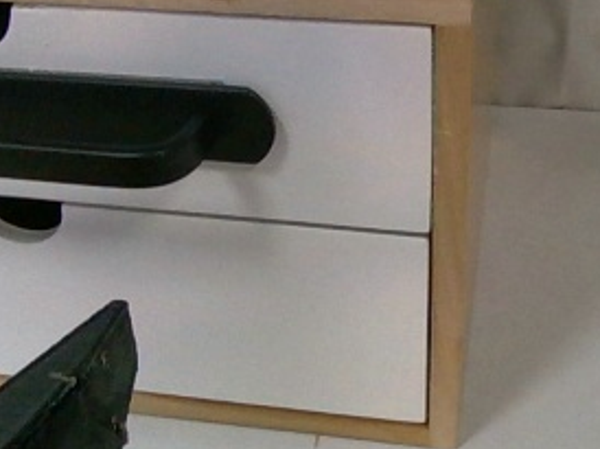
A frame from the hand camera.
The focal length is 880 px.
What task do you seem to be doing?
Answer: I seem to be reaching toward a small set of drawers, perhaps to open or close one.
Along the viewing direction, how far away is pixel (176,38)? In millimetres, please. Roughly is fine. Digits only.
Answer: 278
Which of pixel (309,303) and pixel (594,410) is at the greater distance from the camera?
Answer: pixel (594,410)
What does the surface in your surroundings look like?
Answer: A plain white surface
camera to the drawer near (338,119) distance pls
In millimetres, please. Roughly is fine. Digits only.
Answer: 281
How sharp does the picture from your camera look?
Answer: Slightly soft and grainy
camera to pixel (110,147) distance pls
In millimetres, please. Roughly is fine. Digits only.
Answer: 272
